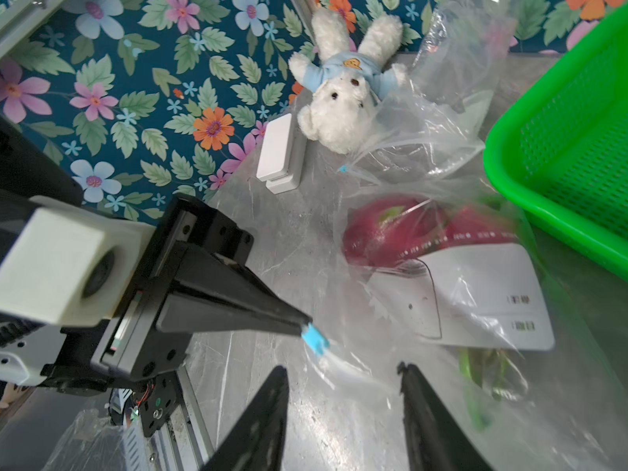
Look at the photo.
Query: please estimate depth for the white box located at (279, 152)
Result: Roughly 520 mm.
Query: Does the zip-top bag located at (550, 380) lie beyond 520 mm of the camera? Yes or no?
Result: No.
Query: Can you tell if the white label located at (489, 293) is closer to the camera than the toy rabbit located at (345, 94)? Yes or no?
Result: Yes.
Query: With the surface at (355, 304) as zero, what's the depth of the surface at (29, 79)?
Result: Roughly 156 mm.
Query: Work out how much farther the surface at (574, 108) lies from the camera than the surface at (128, 353) does.
Result: Roughly 114 mm.
Query: Tell me how far into the scene the surface at (90, 22) sits, measured from the camera.
Result: Roughly 517 mm.
Query: Does the surface at (377, 61) fall at a range of less than 300 mm from the camera? Yes or no?
Result: No.
